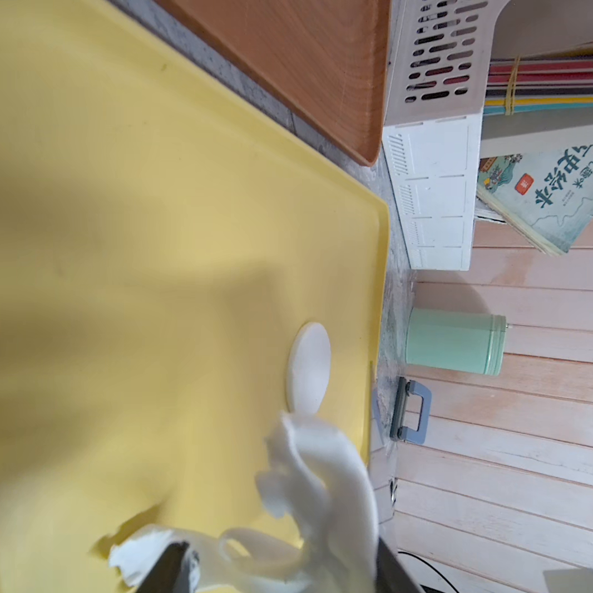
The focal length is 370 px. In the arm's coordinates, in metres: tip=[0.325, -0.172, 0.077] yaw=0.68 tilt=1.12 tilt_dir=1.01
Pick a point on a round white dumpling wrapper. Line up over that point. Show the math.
Round white dumpling wrapper: pixel (309, 375)
Spot straight below the gripper: (110, 490)
Error right in the image: about 0.156 m
Error up in the image: about 0.000 m
Image right, in the arm's axes = (cos(yaw), sin(yaw)) = (cos(0.68), sin(0.68)) = (0.778, 0.629)
Image up, in the arm's axes = (-sin(yaw), cos(yaw)) = (-0.629, 0.778)
Move = error right * image right + error up * image up = 0.156 * (0.778, 0.629) + 0.000 * (-0.629, 0.778) = (0.121, 0.098) m
Goal = tip + move = (0.325, -0.172) + (0.121, 0.098) = (0.446, -0.074) m
Length of the move = sqrt(0.121^2 + 0.098^2) = 0.156 m
Lined up already (within 0.02 m)? 0.156 >= 0.02, so no
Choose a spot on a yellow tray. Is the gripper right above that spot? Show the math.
Yellow tray: pixel (97, 231)
Spot straight below the gripper: (110, 490)
Error right in the image: about 0.000 m
Error up in the image: about 0.076 m
Image right, in the arm's axes = (cos(yaw), sin(yaw)) = (cos(0.68), sin(0.68)) = (0.778, 0.629)
Image up, in the arm's axes = (-sin(yaw), cos(yaw)) = (-0.629, 0.778)
Move = error right * image right + error up * image up = 0.000 * (0.778, 0.629) + 0.076 * (-0.629, 0.778) = (-0.048, 0.059) m
Goal = tip + move = (0.325, -0.172) + (-0.048, 0.059) = (0.277, -0.113) m
Length of the move = sqrt((-0.048)^2 + 0.059^2) = 0.076 m
Lined up (within 0.02 m)? 0.076 >= 0.02, so no
